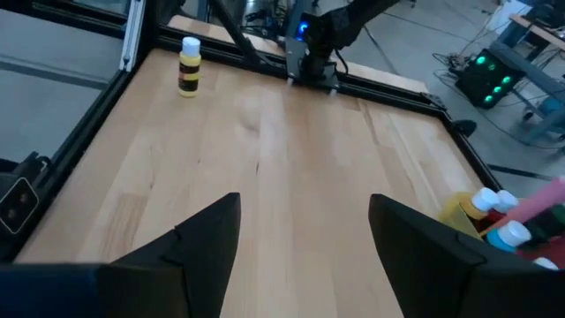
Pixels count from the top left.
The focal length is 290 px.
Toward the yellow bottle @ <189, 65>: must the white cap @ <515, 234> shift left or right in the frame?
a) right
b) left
b)

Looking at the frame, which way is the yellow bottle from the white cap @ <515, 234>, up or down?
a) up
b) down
a)

